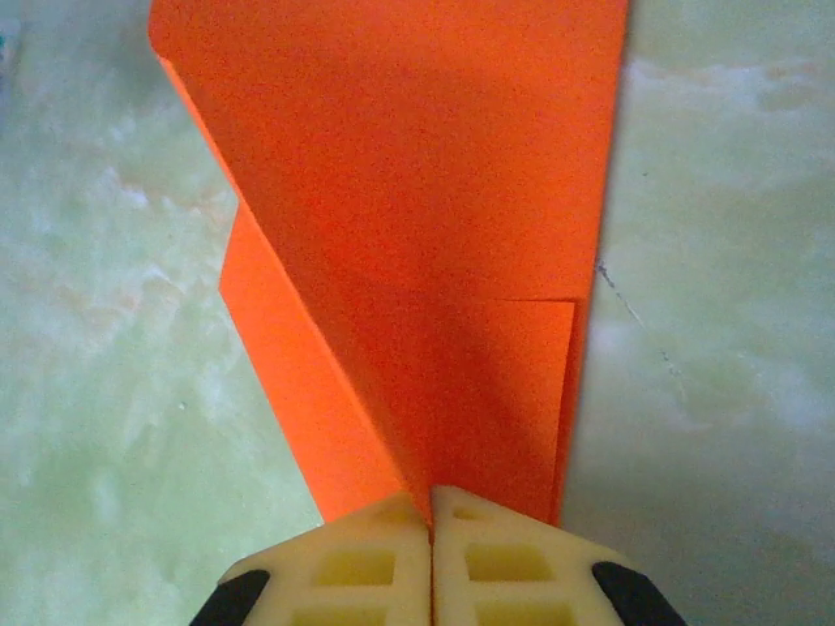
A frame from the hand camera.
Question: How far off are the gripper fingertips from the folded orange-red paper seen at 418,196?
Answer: 0.07 m.

